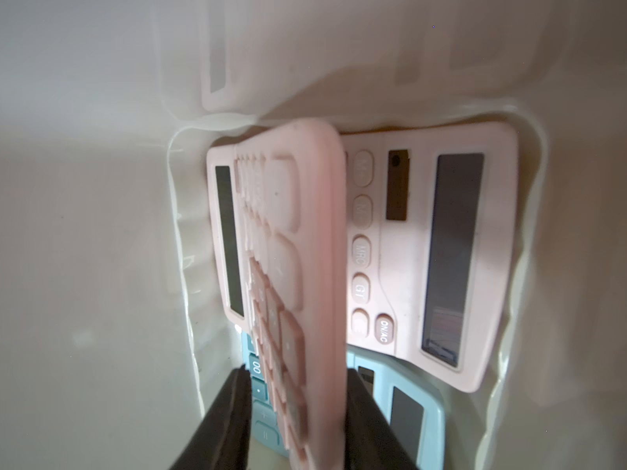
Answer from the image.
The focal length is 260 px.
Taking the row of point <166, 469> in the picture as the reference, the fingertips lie above it.
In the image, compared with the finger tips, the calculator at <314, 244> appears higher.
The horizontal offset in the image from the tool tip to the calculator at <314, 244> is 0.3 cm right.
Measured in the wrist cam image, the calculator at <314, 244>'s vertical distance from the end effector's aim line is 5.6 cm up.
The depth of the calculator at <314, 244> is 6.6 cm.
